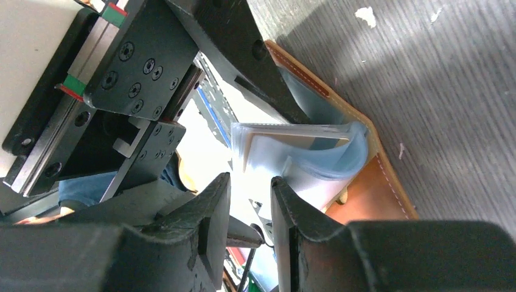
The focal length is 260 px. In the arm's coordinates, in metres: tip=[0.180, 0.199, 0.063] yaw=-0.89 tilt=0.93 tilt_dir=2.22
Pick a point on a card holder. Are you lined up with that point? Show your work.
Card holder: at (373, 199)
Going straight down, the gripper lands at: (250, 180)
Gap right in the image ~ 0.050 m
Gap up in the image ~ 0.001 m
Image right, in the arm's axes = (cos(yaw), sin(yaw)) = (cos(-0.89), sin(-0.89)) = (0.629, -0.777)
Image up, in the arm's axes = (-sin(yaw), cos(yaw)) = (0.777, 0.629)
Move = gap right * image right + gap up * image up = 0.050 * (0.629, -0.777) + 0.001 * (0.777, 0.629) = (0.032, -0.038) m
Target = tip + move = (0.180, 0.199) + (0.032, -0.038) = (0.212, 0.161) m
Length of the move = sqrt(0.032**2 + (-0.038)**2) = 0.050 m
Lined up (within 0.02 m)? 0.050 >= 0.02, so no
